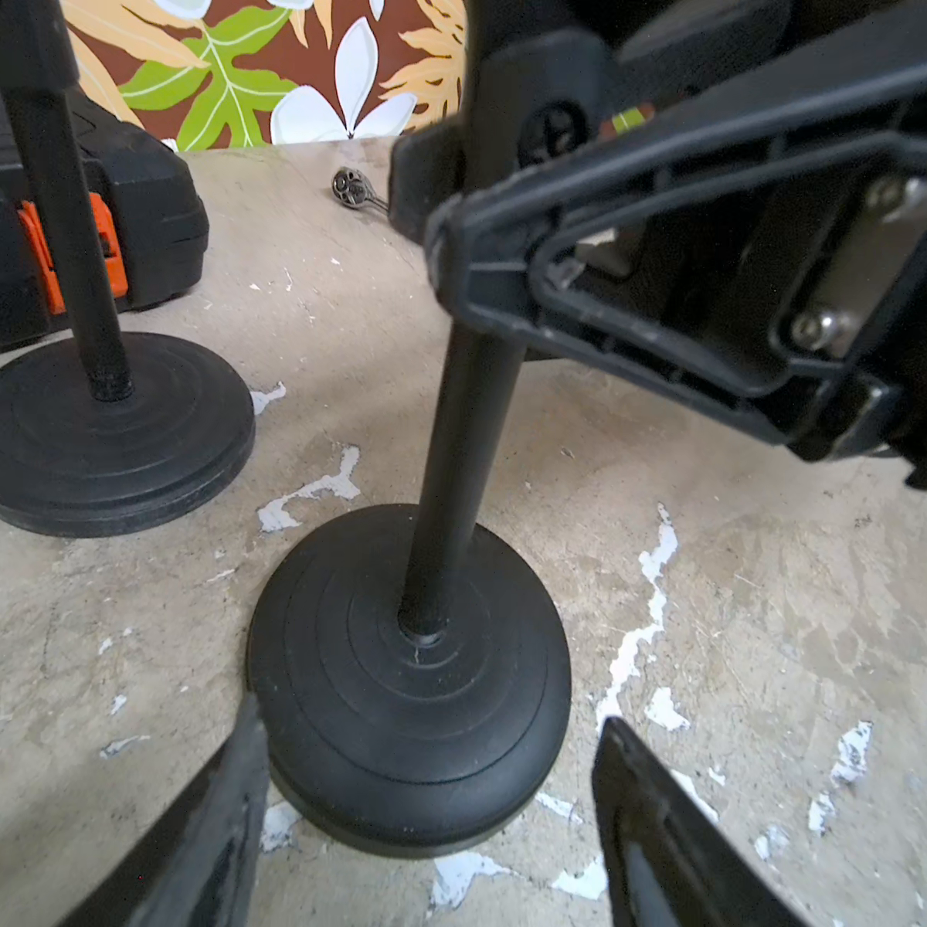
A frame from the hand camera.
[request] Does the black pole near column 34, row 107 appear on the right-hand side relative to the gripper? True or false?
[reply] false
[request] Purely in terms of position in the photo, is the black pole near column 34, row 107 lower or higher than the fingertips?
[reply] higher
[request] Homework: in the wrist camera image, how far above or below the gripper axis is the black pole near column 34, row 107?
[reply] up 10.4cm
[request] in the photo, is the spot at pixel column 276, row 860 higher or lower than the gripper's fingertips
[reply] lower
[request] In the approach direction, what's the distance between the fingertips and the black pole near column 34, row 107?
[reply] roughly 11.2cm
